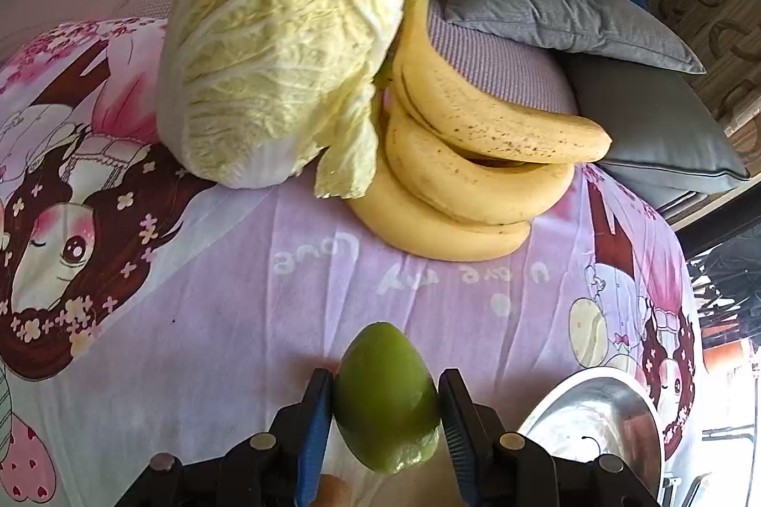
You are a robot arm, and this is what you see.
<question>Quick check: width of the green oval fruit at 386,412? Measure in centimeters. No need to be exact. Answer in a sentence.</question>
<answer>The width across the green oval fruit at 386,412 works out to 3 centimeters.</answer>
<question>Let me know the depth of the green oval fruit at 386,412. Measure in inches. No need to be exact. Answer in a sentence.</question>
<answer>The distance from the camera to the green oval fruit at 386,412 is 4 inches.</answer>
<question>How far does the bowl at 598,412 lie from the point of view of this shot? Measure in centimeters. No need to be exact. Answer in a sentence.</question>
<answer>The range from the camera to the bowl at 598,412 is 24 centimeters.</answer>
